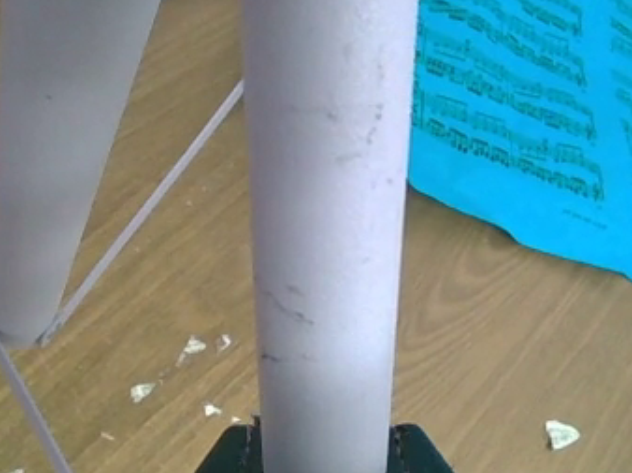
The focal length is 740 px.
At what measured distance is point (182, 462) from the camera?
0.841ft

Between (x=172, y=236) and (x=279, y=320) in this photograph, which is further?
(x=172, y=236)

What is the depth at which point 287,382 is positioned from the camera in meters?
0.070

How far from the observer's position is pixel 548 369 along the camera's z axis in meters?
0.333

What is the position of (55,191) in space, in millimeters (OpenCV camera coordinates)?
(-50, -9, 139)

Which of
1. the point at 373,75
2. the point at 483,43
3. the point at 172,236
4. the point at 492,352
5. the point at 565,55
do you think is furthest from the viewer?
the point at 565,55

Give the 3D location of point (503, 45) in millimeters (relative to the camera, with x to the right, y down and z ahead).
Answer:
(101, -102, 388)

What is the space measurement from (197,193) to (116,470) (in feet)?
0.357

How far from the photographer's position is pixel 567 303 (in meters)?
0.351

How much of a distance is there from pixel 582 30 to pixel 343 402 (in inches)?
16.40

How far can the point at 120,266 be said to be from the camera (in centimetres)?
27.3

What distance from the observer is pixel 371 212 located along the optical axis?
62 mm

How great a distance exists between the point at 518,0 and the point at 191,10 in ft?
0.630

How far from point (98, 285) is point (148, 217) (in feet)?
0.110

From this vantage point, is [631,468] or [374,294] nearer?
[374,294]

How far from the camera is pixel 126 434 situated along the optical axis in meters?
0.253

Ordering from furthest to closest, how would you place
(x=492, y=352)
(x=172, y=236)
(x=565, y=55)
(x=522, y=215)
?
(x=565, y=55)
(x=522, y=215)
(x=492, y=352)
(x=172, y=236)

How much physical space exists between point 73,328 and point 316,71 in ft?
0.733

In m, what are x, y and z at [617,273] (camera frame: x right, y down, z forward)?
(0.154, 0.019, 0.373)

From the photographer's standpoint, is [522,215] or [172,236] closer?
[172,236]

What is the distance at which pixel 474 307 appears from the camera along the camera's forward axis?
329mm

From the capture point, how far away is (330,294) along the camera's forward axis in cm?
6.5

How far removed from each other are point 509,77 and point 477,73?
23mm
